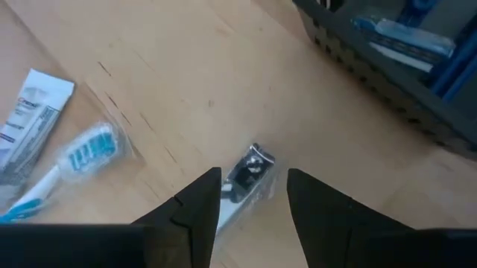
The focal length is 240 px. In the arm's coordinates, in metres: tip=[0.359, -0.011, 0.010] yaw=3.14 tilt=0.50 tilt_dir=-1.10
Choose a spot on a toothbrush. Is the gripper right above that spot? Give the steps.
Toothbrush: at (93, 150)
Where the gripper would land: (263, 174)
Gap right in the image ~ -0.097 m
Gap up in the image ~ 0.013 m
Image right, in the arm's axes = (cos(yaw), sin(yaw)) = (cos(3.14), sin(3.14)) = (-1.000, 0.002)
Image up, in the arm's axes = (-sin(yaw), cos(yaw)) = (-0.002, -1.000)
Move = gap right * image right + gap up * image up = -0.097 * (-1.000, 0.002) + 0.013 * (-0.002, -1.000) = (0.097, -0.013) m
New position = tip + move = (0.359, -0.011) + (0.097, -0.013) = (0.456, -0.024) m
Distance to move = sqrt(0.097**2 + (-0.013)**2) = 0.098 m
Lined up (within 0.02 m)? 0.098 >= 0.02, so no
